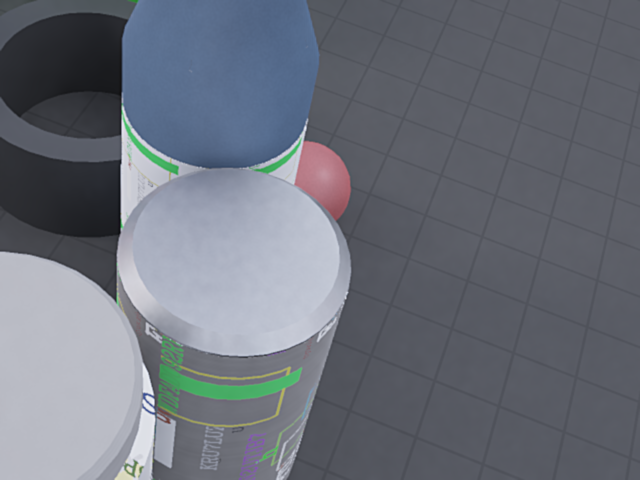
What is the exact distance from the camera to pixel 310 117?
487mm

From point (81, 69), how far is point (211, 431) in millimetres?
230

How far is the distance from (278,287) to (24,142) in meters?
0.162

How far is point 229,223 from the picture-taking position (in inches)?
11.11

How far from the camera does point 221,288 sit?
0.880 feet

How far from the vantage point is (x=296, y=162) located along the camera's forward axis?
0.330 metres

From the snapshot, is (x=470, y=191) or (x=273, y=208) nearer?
(x=273, y=208)

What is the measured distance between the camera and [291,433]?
0.319 m

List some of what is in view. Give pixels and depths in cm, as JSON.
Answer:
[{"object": "can", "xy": [231, 318], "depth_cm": 26.3}]

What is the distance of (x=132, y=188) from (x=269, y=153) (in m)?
0.053

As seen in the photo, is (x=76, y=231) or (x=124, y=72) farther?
(x=76, y=231)

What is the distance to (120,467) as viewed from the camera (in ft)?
0.735

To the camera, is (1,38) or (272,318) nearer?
(272,318)

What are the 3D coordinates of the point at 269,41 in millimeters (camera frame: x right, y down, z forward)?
(-14, -56, 278)

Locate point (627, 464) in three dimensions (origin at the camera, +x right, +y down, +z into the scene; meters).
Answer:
(0.123, 0.089, 0.396)

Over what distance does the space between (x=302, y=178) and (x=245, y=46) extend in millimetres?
140

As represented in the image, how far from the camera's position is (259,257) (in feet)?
0.908

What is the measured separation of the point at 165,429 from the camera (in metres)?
0.301
